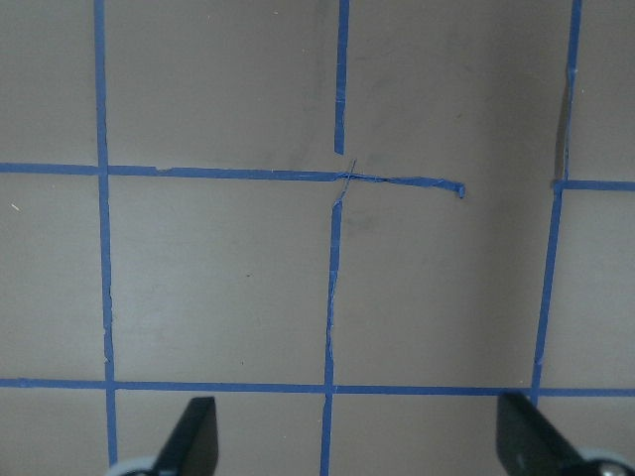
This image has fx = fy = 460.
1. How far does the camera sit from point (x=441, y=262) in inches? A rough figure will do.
20
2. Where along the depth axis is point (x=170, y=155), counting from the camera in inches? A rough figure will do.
19
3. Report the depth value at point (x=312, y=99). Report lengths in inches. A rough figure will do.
19
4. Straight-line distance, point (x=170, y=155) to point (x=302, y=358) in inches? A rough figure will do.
10
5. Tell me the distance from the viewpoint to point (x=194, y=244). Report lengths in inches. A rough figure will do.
19
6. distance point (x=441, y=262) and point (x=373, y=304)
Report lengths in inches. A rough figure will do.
3
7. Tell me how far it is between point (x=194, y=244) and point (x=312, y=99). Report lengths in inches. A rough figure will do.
8
